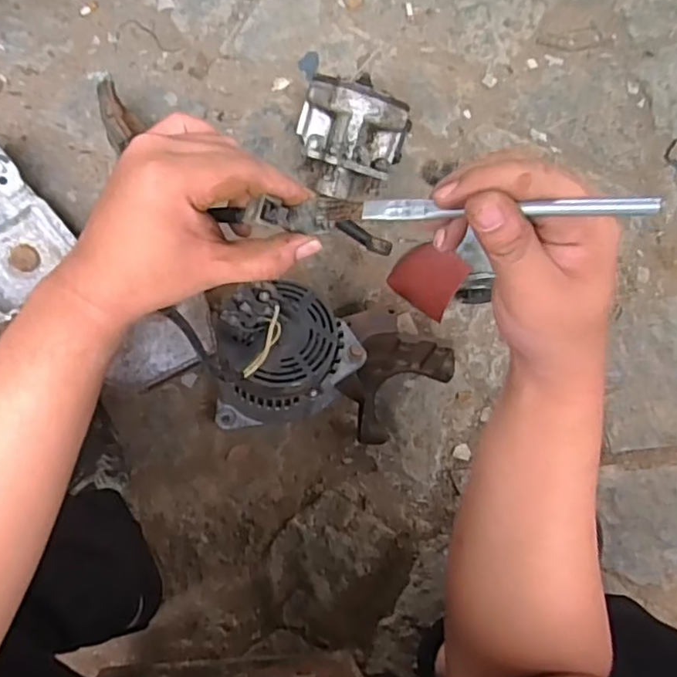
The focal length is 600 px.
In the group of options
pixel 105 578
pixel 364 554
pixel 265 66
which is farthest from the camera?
pixel 265 66

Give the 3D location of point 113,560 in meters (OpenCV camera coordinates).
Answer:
(-0.228, 0.224, 0.608)

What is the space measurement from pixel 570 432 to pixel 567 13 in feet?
2.592

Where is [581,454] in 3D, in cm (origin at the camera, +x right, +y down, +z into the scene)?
(14.5, 6.9, 36.0)

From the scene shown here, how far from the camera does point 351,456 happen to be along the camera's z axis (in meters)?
0.776

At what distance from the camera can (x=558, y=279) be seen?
0.957 feet

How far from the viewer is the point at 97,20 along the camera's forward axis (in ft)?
2.691

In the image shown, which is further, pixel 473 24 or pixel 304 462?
pixel 473 24

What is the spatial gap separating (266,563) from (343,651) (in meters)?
0.132

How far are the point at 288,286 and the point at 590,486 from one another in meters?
0.383

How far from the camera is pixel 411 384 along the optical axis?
781 millimetres

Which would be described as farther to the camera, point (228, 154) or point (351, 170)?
point (351, 170)

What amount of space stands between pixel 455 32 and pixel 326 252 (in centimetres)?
38.1

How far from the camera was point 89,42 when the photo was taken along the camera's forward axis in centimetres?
81.5

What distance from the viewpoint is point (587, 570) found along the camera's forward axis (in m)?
0.380

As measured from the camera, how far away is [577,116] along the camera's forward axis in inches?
33.97

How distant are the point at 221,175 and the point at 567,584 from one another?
31.7cm

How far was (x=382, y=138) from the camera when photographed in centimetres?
77.9

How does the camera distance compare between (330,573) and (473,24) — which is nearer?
(330,573)

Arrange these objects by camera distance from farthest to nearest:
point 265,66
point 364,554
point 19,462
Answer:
point 265,66, point 364,554, point 19,462

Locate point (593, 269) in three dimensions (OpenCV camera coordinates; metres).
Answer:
(0.124, -0.034, 0.292)

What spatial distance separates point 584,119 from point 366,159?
0.349 metres

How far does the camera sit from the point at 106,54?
81.6 centimetres
